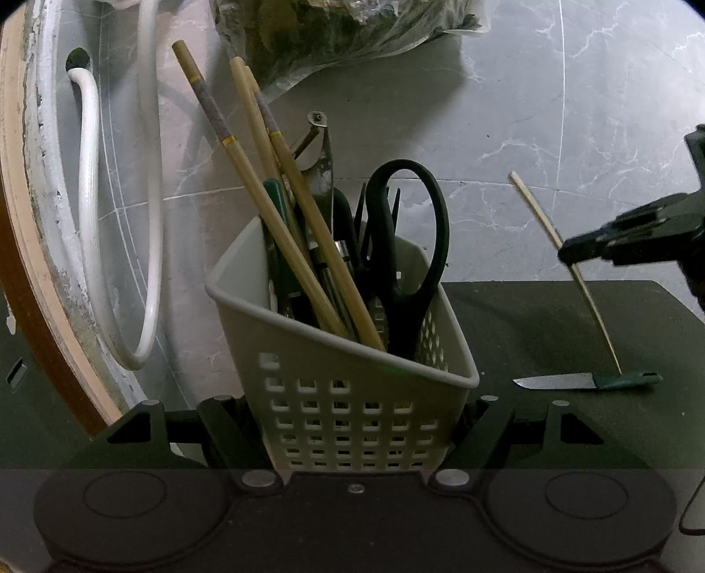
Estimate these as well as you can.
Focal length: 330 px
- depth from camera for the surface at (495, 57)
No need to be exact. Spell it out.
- Twenty-nine centimetres
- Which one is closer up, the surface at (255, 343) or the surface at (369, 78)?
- The surface at (255, 343)
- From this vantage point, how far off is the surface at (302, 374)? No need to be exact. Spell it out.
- Nine centimetres
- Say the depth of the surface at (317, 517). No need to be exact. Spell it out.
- Five centimetres
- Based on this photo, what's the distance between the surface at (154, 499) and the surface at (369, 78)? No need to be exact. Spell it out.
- Thirty-nine centimetres
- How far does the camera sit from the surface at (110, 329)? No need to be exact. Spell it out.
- Twenty-three centimetres
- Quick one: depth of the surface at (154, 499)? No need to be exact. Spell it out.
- Five centimetres
